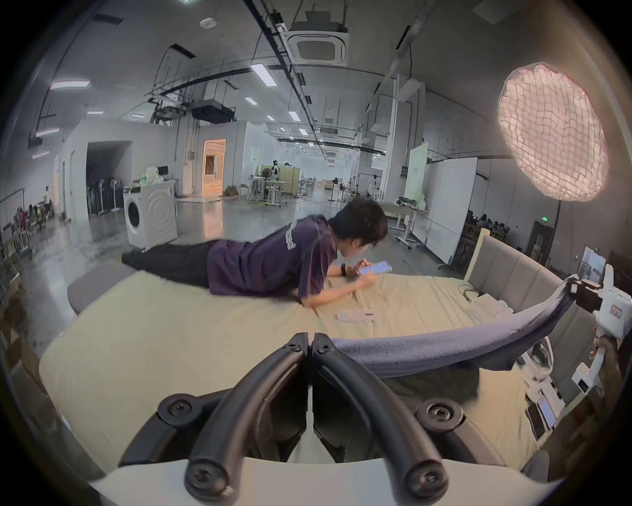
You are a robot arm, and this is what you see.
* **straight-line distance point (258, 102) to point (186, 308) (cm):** 754.9
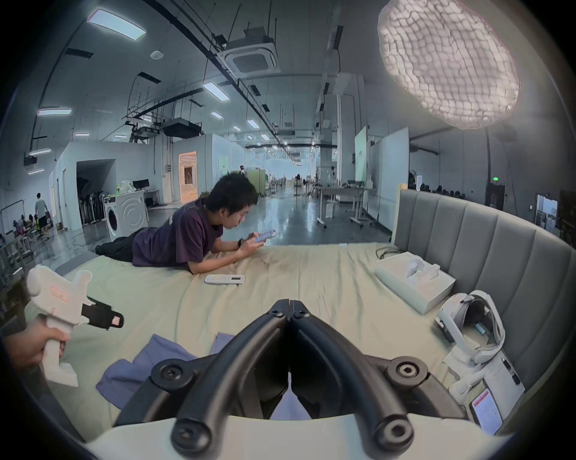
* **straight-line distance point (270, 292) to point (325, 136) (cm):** 711.9
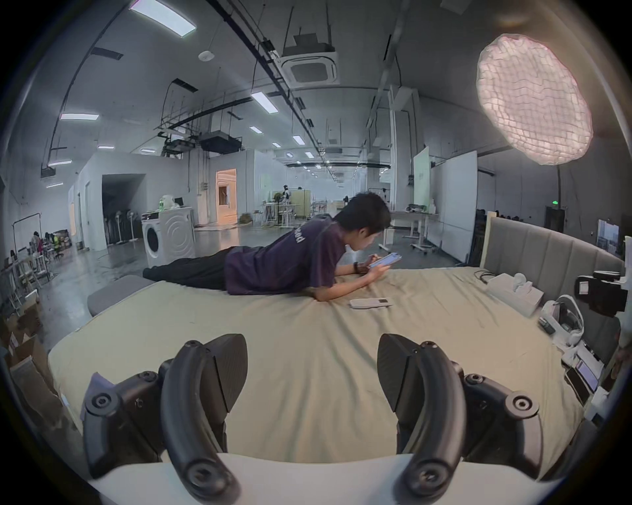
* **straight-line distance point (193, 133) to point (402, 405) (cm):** 798.7
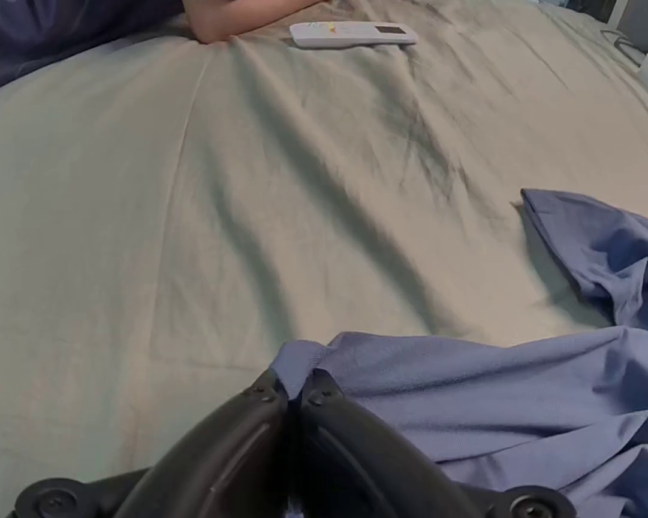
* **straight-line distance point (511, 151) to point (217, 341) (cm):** 27.2
